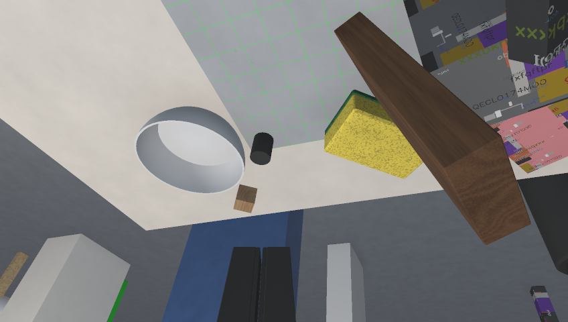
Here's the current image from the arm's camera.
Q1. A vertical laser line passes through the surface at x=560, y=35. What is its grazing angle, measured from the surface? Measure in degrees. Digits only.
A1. 52

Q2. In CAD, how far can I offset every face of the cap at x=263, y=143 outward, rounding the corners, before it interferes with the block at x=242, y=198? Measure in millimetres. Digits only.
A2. 80

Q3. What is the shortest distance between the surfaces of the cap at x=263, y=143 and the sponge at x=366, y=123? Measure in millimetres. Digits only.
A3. 54

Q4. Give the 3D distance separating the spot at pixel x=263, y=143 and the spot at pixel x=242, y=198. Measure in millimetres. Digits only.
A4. 101

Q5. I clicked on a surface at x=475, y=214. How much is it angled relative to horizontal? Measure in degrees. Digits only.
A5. 17

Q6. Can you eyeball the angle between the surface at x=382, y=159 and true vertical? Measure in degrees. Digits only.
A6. 90

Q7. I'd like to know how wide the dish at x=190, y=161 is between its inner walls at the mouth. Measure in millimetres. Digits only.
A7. 105

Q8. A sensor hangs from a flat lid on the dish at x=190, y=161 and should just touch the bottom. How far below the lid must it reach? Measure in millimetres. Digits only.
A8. 31

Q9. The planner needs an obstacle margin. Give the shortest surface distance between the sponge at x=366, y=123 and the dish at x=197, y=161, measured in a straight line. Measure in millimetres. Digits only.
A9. 79

